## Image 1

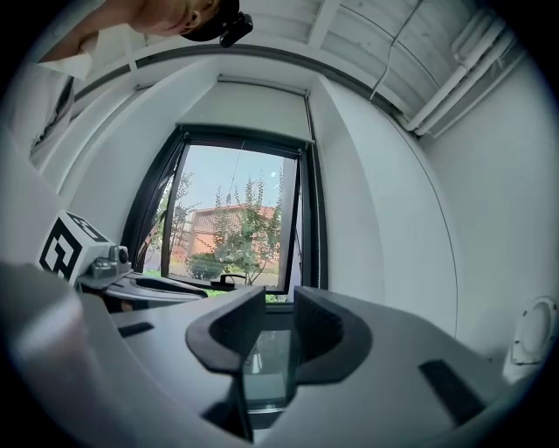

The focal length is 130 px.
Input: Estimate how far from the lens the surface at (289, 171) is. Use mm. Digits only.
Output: 753
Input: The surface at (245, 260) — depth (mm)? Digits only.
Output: 639
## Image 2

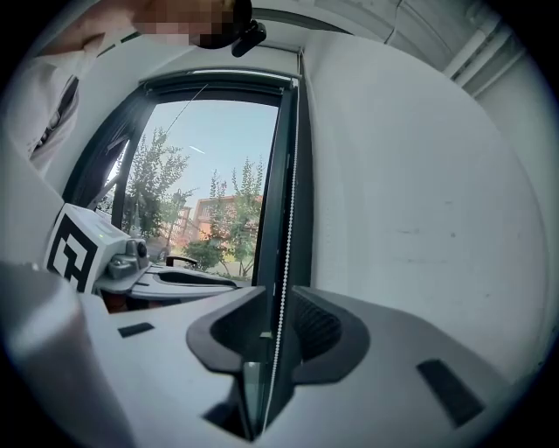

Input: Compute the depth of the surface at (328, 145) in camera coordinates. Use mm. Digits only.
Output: 192
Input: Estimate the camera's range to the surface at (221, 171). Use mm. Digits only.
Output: 442
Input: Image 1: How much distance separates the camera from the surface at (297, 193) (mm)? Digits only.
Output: 684
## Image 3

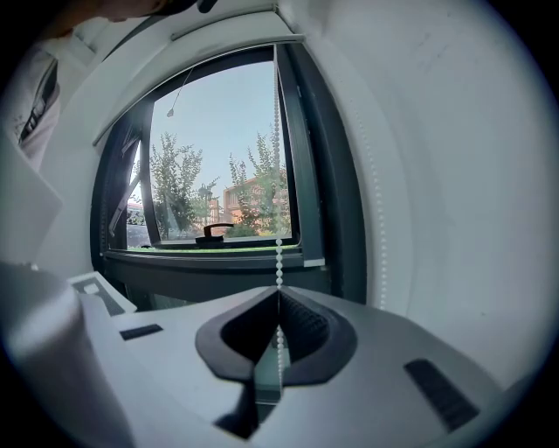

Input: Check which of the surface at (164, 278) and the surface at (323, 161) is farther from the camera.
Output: surface at (164, 278)
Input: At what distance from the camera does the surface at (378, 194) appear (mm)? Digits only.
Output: 123
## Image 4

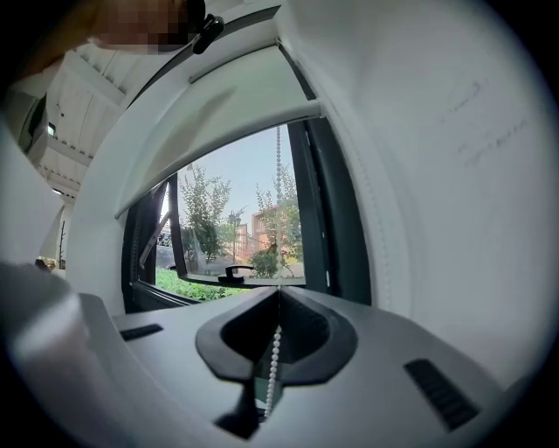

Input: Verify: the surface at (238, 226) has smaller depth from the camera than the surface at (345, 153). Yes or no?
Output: no
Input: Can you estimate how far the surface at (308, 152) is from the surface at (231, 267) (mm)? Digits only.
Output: 473
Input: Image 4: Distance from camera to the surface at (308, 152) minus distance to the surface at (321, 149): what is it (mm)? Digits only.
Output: 46
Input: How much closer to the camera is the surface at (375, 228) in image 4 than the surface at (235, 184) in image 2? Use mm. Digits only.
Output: 336
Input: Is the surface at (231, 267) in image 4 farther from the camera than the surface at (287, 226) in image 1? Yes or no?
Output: no
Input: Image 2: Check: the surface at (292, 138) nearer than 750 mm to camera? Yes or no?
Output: yes
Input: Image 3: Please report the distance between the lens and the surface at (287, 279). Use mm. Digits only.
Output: 204
